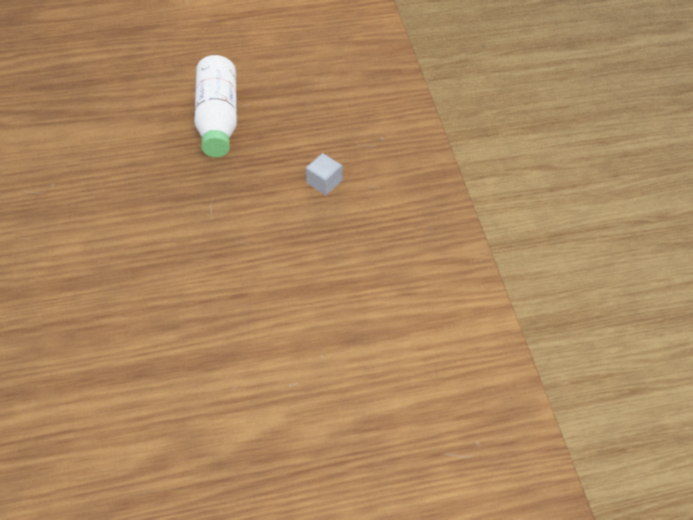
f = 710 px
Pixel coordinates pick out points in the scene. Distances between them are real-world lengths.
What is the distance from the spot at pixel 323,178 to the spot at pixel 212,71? ~0.196 m
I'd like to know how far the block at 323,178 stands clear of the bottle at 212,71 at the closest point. ~0.092 m
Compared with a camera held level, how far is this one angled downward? ~55°
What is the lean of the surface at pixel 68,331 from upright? ~90°
